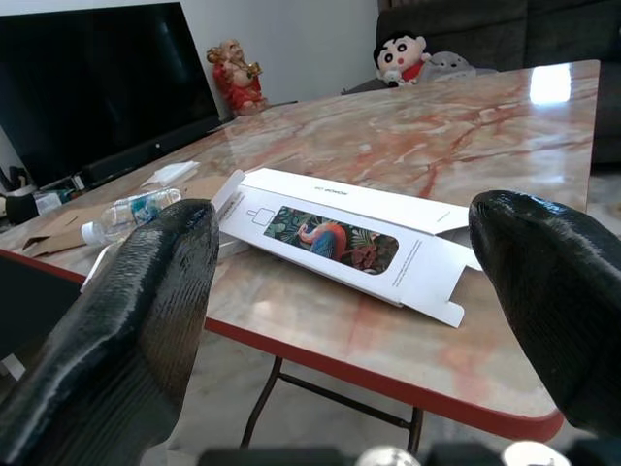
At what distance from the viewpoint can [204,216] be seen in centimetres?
8.8

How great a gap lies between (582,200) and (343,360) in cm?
25.7

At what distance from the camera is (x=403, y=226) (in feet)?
0.997

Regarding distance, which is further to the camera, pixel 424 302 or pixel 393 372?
pixel 424 302

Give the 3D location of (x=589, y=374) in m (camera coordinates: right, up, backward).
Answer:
(0.047, -0.024, -0.065)

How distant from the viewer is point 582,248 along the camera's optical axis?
65 mm

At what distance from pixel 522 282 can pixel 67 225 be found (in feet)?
2.190

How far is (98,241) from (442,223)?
0.417m

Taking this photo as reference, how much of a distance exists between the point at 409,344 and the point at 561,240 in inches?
7.41

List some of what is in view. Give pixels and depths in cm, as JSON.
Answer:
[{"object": "box", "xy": [331, 237], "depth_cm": 32.8}]

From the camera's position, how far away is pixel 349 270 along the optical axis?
0.979 feet

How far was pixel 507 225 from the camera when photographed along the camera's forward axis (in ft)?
0.277

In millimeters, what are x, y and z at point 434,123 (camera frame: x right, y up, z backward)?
(208, 170, -642)

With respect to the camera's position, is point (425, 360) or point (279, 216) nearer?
point (425, 360)

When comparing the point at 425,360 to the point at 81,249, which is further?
the point at 81,249

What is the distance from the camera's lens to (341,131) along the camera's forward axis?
744 mm

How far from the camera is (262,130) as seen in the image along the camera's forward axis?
0.942m

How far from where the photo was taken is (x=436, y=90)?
33.90 inches
